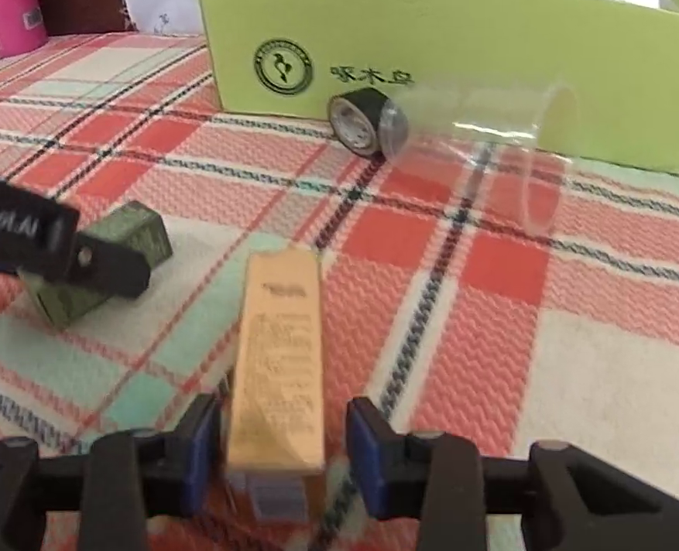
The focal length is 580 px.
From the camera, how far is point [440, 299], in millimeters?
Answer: ~212 millimeters
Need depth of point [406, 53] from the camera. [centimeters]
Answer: ~27.8 centimeters
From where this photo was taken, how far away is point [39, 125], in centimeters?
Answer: ~35.0 centimeters
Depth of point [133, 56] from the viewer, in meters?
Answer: ~0.439 meters
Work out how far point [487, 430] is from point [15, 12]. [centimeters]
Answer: ~61.2 centimeters
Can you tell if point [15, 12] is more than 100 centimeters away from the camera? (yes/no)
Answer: No
